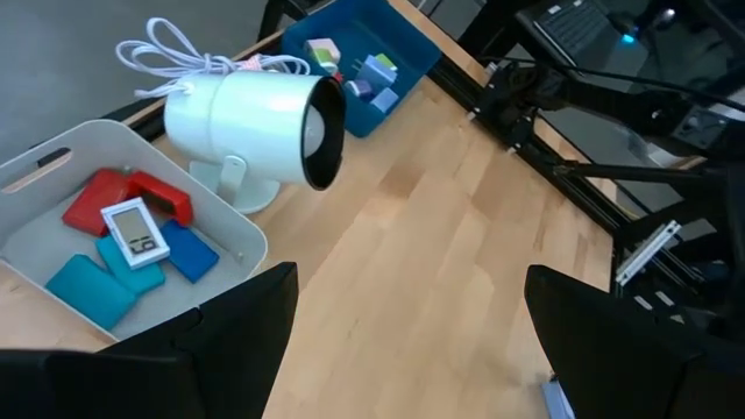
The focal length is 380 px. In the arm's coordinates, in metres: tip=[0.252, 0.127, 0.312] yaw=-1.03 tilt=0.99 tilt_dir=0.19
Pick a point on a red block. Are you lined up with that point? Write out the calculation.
Red block: pixel (107, 187)
Where the gripper would land if lowered vertically: (232, 394)
Offset right in the image ≈ -0.155 m
Offset up in the image ≈ 0.173 m
Image right, in the arm's axes = (cos(yaw), sin(yaw)) = (cos(-1.03), sin(-1.03)) = (0.515, -0.857)
Image up, in the arm's axes = (-sin(yaw), cos(yaw)) = (0.857, 0.515)
Move = offset right * image right + offset up * image up = -0.155 * (0.515, -0.857) + 0.173 * (0.857, 0.515) = (0.068, 0.222) m
Goal = tip + move = (0.252, 0.127) + (0.068, 0.222) = (0.320, 0.349) m
Distance to move = sqrt(0.068^2 + 0.222^2) = 0.232 m
Lined up (within 0.02 m)? 0.232 >= 0.02, so no
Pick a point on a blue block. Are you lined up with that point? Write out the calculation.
Blue block: pixel (82, 284)
Where the gripper would land if lowered vertically: (232, 394)
Offset right in the image ≈ -0.144 m
Offset up in the image ≈ 0.076 m
Image right, in the arm's axes = (cos(yaw), sin(yaw)) = (cos(-1.03), sin(-1.03)) = (0.515, -0.857)
Image up, in the arm's axes = (-sin(yaw), cos(yaw)) = (0.857, 0.515)
Move = offset right * image right + offset up * image up = -0.144 * (0.515, -0.857) + 0.076 * (0.857, 0.515) = (-0.009, 0.163) m
Goal = tip + move = (0.252, 0.127) + (-0.009, 0.163) = (0.243, 0.290) m
Distance to move = sqrt((-0.009)^2 + 0.163^2) = 0.163 m
Lined up (within 0.02 m)? 0.163 >= 0.02, so no
